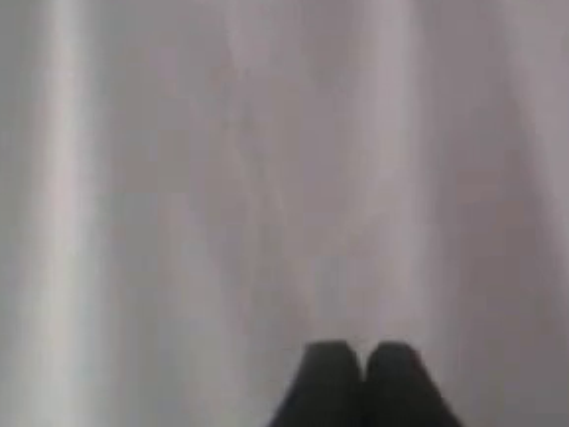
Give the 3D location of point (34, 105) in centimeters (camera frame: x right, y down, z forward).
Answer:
(-15.3, -6.7, 60.5)

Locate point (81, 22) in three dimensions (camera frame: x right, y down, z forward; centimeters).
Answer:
(-12.2, -11.5, 58.8)

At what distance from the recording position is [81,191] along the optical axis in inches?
22.68

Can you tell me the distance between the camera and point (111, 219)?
1.846 ft

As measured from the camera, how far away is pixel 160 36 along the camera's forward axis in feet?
1.85

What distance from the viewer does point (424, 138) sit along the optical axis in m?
0.48

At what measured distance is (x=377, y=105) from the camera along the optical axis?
0.49 meters

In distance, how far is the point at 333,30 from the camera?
1.685ft

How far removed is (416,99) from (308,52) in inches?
2.80

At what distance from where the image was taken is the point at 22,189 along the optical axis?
1.979 feet

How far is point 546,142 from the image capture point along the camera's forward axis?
454 millimetres

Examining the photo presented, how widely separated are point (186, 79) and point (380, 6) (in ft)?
0.40

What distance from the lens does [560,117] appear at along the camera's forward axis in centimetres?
45.3

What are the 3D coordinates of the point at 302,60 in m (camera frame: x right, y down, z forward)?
(0.009, -0.083, 0.520)
